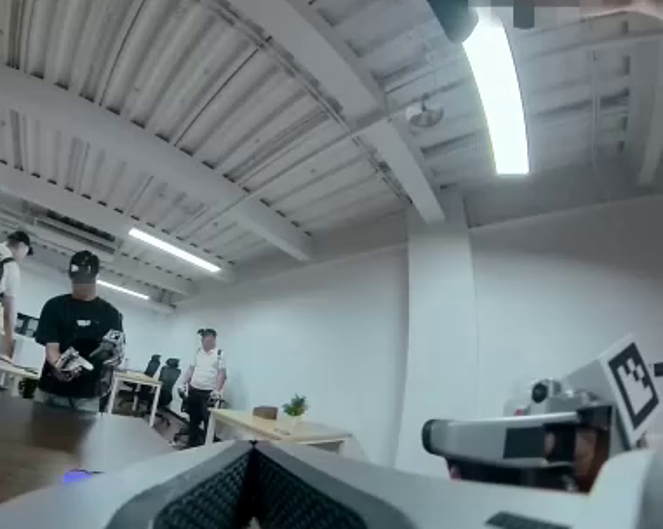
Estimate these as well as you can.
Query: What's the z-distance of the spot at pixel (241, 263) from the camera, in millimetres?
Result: 4200 mm
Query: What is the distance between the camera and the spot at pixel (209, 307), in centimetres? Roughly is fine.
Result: 427 cm
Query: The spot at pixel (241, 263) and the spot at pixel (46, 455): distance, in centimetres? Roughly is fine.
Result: 399 cm
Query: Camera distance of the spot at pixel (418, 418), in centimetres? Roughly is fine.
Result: 186 cm
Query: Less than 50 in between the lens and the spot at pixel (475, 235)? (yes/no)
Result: No
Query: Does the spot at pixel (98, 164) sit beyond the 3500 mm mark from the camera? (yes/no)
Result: No
